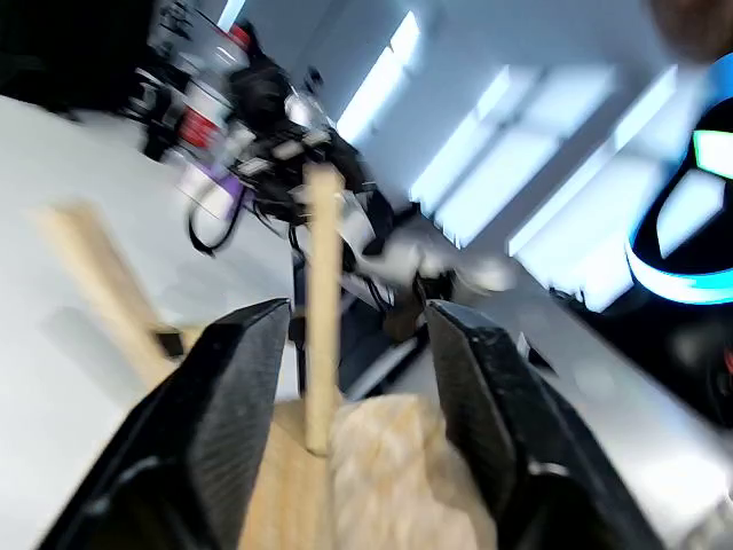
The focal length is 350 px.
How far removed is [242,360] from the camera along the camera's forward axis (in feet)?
0.228

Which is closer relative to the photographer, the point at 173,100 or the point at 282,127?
the point at 282,127

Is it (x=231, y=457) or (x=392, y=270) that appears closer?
(x=231, y=457)

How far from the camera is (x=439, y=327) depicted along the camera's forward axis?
8.7cm

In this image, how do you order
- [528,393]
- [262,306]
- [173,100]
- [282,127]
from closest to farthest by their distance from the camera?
1. [528,393]
2. [262,306]
3. [282,127]
4. [173,100]

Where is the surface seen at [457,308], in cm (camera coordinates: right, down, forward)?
(2.3, 0.4, 8.8)

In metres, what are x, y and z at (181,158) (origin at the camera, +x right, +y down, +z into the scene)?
(-0.449, -0.325, 0.837)

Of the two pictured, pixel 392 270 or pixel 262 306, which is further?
pixel 392 270

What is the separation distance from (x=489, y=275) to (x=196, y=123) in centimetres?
77.1

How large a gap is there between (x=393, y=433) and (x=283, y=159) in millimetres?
276

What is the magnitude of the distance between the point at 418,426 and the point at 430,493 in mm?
15

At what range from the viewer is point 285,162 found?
0.986 feet

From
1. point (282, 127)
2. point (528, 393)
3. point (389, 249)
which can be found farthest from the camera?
point (389, 249)

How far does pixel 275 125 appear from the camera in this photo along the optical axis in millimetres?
296

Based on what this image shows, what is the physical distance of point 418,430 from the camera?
7.9cm

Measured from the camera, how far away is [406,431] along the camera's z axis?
3.12 inches

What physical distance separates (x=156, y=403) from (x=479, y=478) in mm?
59

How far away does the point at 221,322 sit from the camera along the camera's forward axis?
0.244ft

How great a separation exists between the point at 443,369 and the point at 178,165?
95.0cm

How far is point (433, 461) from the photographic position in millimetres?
70

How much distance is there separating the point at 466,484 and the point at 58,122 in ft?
2.826

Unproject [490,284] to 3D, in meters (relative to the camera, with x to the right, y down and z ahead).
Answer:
(0.136, -0.010, 0.385)

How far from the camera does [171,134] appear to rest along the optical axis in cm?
81.0
